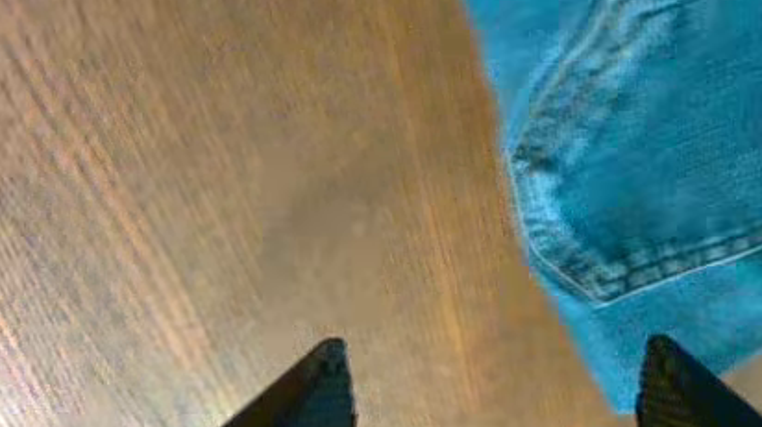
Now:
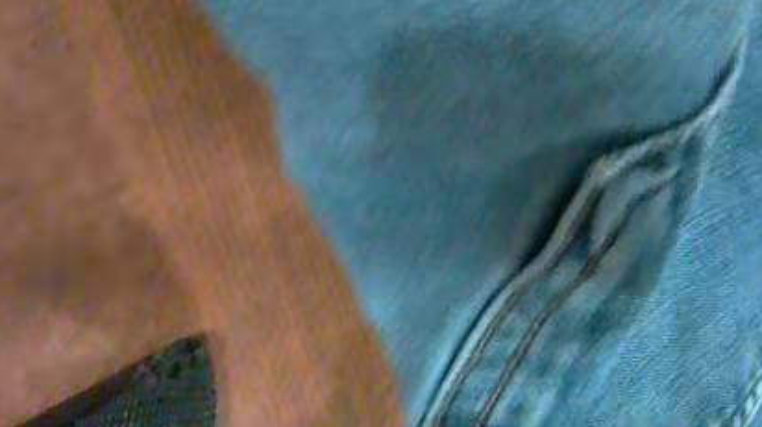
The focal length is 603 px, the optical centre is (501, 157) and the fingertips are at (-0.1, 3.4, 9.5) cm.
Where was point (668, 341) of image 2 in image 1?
[718, 155]
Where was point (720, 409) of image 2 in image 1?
[749, 219]
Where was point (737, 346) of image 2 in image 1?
out of view
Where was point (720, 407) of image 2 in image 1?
[749, 218]
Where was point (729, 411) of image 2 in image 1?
[757, 223]
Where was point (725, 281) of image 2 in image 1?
out of view
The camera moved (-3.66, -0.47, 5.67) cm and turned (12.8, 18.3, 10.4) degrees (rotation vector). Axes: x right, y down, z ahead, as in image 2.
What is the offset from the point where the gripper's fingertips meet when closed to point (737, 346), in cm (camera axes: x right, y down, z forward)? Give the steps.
Match in image 1: out of view, so can't triangulate
Depth by eye: about 16.2 cm
Right of the camera = (x - centre x) * depth / focal length = (737 - 501) * 16.2 / 603 = 6.3 cm
Down from the camera = (y - centre y) * depth / focal length = (346 - 157) * 16.2 / 603 = 5.1 cm
Offset = (right, down, depth) - fingertips = (6.3, 5.1, 16.2) - (-0.1, 3.4, 9.5) = (6.4, 1.7, 6.7) cm
Between the fingers? no
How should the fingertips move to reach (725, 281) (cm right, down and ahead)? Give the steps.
Match in image 1: out of view, so can't triangulate
Depth by eye: about 15.8 cm
Right of the camera = (x - centre x) * depth / focal length = (725 - 501) * 15.8 / 603 = 5.9 cm
Down from the camera = (y - centre y) * depth / focal length = (281 - 157) * 15.8 / 603 = 3.2 cm
Offset = (right, down, depth) - fingertips = (5.9, 3.2, 15.8) - (-0.1, 3.4, 9.5) = (6.0, -0.2, 6.3) cm
Between the fingers? no
